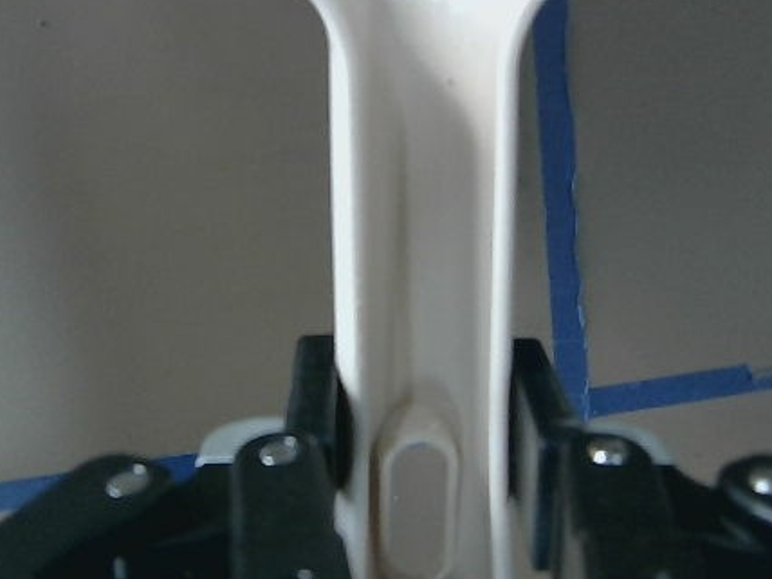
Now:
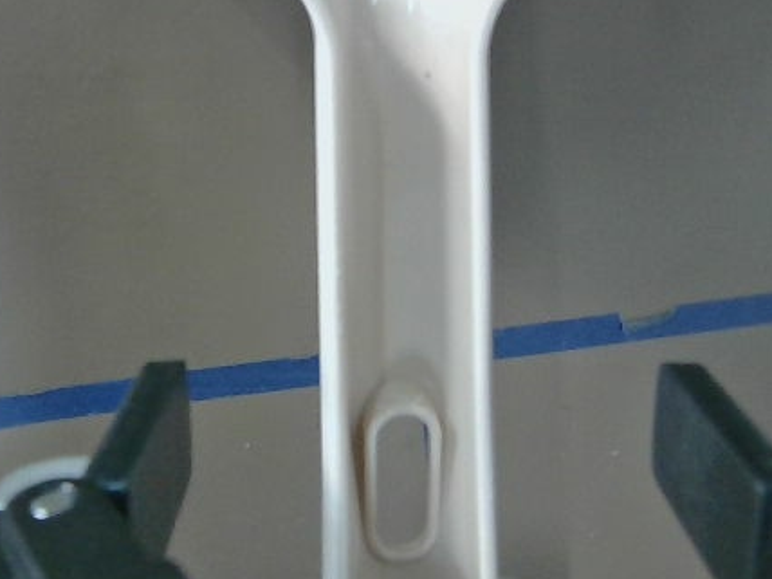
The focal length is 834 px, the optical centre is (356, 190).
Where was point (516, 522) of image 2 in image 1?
hidden
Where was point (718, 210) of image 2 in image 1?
out of view
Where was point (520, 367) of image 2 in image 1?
[653, 418]
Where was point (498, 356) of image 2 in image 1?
[632, 408]
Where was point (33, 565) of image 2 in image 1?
on the gripper
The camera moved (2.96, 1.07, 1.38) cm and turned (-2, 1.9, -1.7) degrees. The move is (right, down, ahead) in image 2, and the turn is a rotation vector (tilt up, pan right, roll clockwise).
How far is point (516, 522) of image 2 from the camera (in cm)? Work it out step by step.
Same point in image 1: hidden, so can't triangulate
Depth ≈ 23.7 cm
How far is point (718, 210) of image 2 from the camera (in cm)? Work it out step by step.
Same point in image 1: out of view, so can't triangulate
Depth ≈ 22.2 cm
